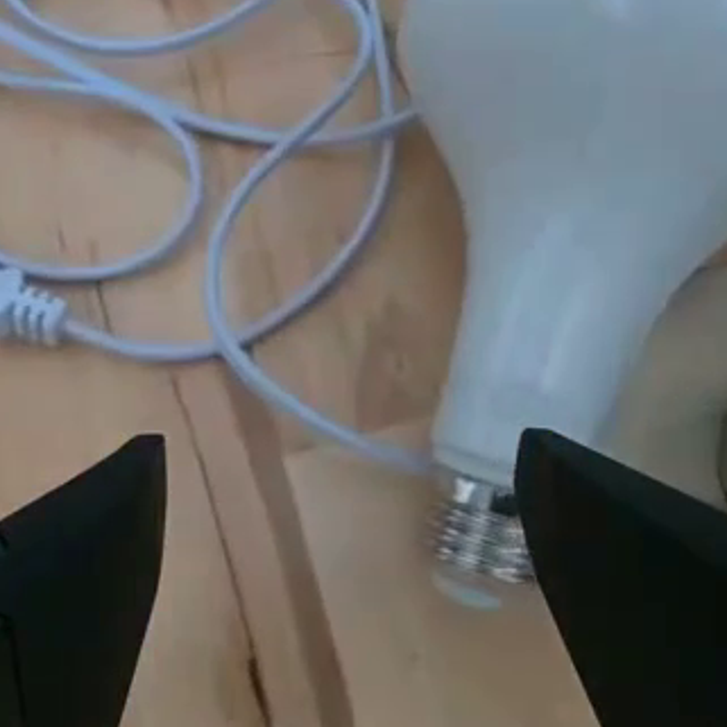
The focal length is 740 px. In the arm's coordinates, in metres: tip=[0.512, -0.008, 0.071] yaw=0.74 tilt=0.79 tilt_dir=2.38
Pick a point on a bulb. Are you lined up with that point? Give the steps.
Bulb: at (666, 69)
Going straight down, the gripper lands at: (354, 538)
Offset right in the picture ≈ 0.053 m
Offset up in the picture ≈ 0.061 m
Picture right, in the arm's axes = (cos(yaw), sin(yaw)) = (cos(0.74), sin(0.74)) = (0.738, 0.674)
Picture up, in the arm's axes = (-sin(yaw), cos(yaw)) = (-0.674, 0.738)
Move = offset right × picture right + offset up × picture up = 0.053 × (0.738, 0.674) + 0.061 × (-0.674, 0.738) = (-0.002, 0.081) m
Target = tip + move = (0.512, -0.008) + (-0.002, 0.081) = (0.510, 0.073) m
Distance to move = √((-0.002)² + 0.081²) = 0.081 m
Lined up (within 0.02 m)? 0.081 ≥ 0.02, so no
